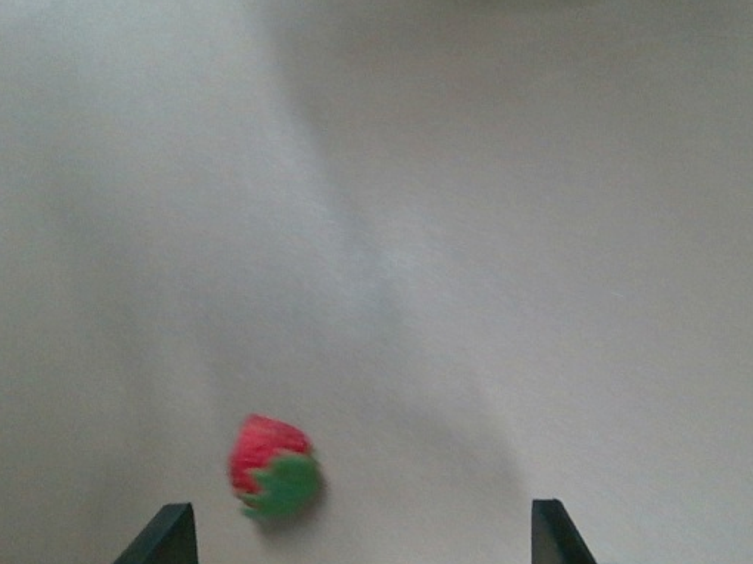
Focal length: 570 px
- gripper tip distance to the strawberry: 1.9 inches
